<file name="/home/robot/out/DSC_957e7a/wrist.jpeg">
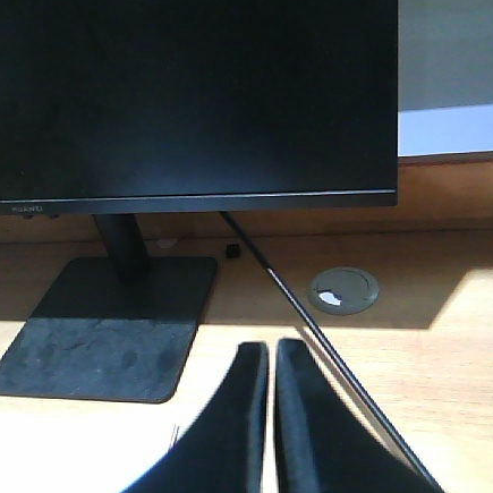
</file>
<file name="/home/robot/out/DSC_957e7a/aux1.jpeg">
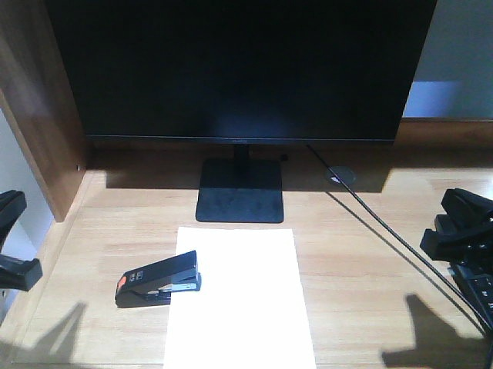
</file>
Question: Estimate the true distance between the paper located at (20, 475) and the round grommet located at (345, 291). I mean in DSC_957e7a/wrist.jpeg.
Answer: 310 mm

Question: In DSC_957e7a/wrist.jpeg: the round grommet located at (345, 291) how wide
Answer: 66 mm

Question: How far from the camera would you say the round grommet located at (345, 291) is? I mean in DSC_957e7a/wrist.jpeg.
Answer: 540 mm

